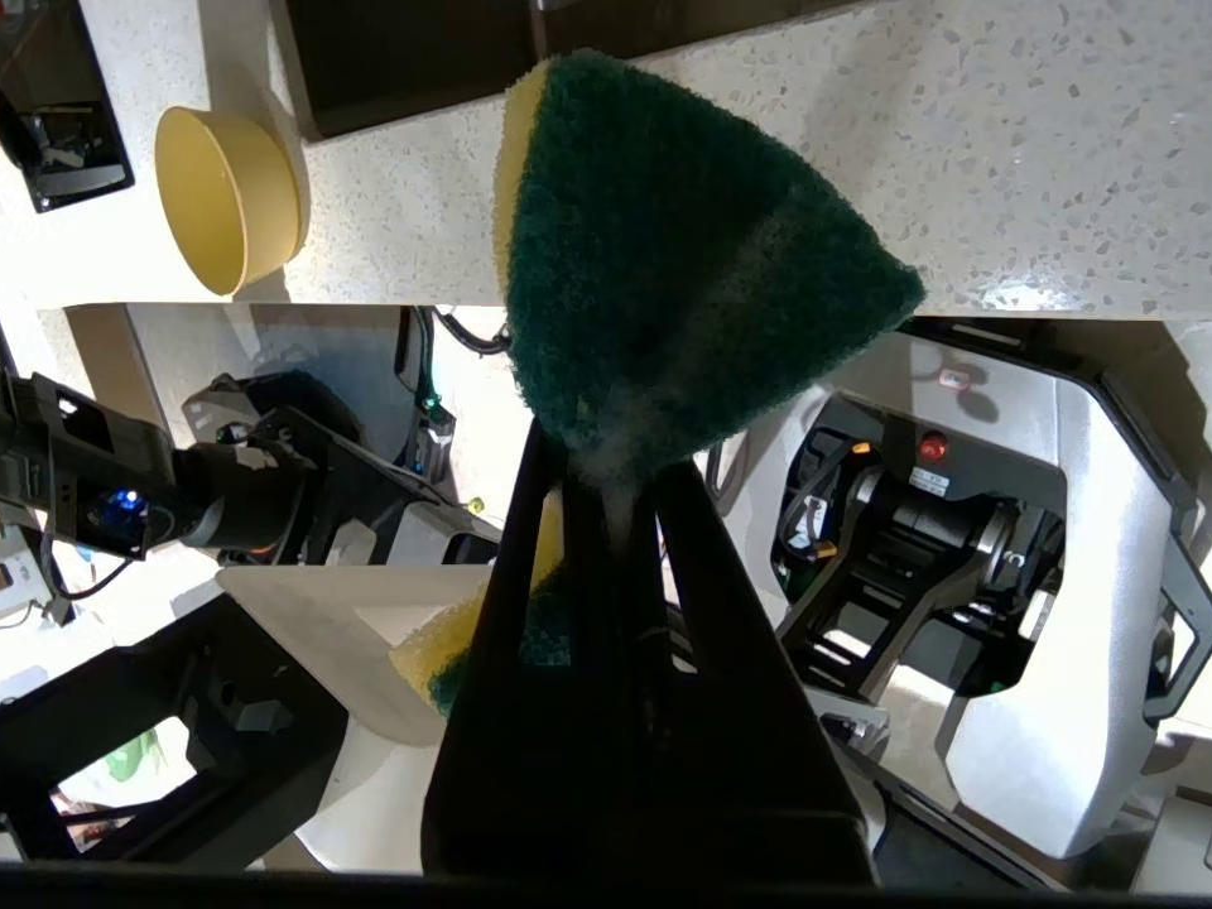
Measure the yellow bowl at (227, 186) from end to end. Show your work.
Physical span ≈ 10.4 cm
Endpoints: (209, 113), (251, 282)
Span in the image = √((251 − 209)² + (282 − 113)²) = 174 px
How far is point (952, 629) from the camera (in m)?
1.085
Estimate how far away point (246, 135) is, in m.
0.504
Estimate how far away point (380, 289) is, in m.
0.497
